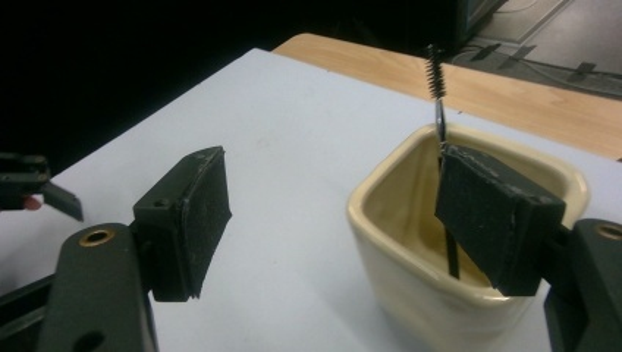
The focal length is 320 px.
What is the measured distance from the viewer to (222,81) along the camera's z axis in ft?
1.731

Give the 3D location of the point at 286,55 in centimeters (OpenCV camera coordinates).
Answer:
(-4.3, -22.0, 57.9)

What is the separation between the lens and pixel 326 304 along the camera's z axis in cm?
23.5

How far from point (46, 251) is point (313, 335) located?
33.7 centimetres

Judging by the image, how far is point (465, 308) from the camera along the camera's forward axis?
121 millimetres

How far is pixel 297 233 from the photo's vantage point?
0.285 metres

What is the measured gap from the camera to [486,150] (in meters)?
0.160

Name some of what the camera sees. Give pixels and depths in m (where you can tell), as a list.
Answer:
- thin black bristled brush (439, 94)
- glossy cream square-mouthed ceramic cup (412, 282): 0.134 m

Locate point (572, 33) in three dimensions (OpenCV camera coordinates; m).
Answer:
(1.148, -0.625, 1.387)

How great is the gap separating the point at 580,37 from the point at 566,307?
5.914 feet

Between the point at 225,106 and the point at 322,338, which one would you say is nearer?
the point at 322,338

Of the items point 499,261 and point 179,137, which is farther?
point 179,137

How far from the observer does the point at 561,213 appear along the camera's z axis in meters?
0.069

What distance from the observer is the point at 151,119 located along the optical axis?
0.505 m

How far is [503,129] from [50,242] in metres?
0.507

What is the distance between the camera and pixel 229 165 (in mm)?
378

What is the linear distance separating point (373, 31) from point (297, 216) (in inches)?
54.22

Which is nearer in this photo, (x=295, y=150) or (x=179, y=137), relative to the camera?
(x=295, y=150)
